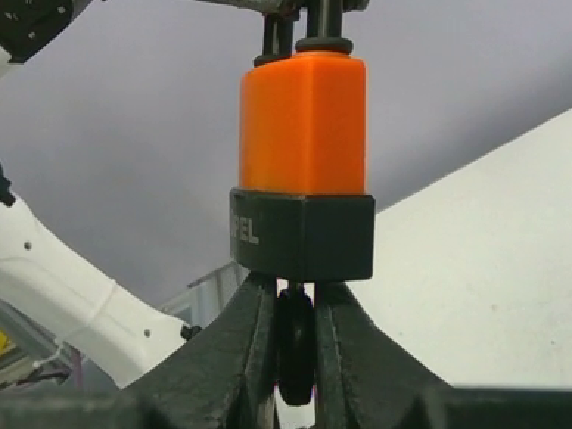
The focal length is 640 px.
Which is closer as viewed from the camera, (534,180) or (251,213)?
(251,213)

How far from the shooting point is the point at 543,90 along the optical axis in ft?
2.66

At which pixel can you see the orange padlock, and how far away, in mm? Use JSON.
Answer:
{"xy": [301, 128], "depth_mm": 120}

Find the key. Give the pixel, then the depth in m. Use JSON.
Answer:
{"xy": [294, 339], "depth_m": 0.124}

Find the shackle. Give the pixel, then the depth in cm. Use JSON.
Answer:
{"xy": [332, 21], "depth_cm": 12.6}

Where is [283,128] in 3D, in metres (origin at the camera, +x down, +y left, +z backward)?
(-0.016, 0.000, -0.123)

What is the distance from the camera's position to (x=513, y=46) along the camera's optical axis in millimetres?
769

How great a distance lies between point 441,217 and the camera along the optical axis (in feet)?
2.47

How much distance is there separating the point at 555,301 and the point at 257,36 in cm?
41.9

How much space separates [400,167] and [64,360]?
52.4 centimetres

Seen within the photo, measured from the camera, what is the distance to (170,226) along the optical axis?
835mm

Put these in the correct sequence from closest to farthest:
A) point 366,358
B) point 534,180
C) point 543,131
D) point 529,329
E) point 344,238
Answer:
point 366,358 → point 344,238 → point 529,329 → point 534,180 → point 543,131

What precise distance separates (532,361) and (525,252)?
5.26 inches

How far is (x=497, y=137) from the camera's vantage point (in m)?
0.84

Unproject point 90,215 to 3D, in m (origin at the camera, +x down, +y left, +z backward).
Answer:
(0.002, 0.243, -0.809)

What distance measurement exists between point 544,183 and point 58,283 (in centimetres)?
51.7

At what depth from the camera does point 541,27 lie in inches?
30.02

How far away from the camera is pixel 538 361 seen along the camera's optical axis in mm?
555

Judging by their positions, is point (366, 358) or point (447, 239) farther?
point (447, 239)

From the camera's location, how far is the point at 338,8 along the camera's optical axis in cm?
12.7
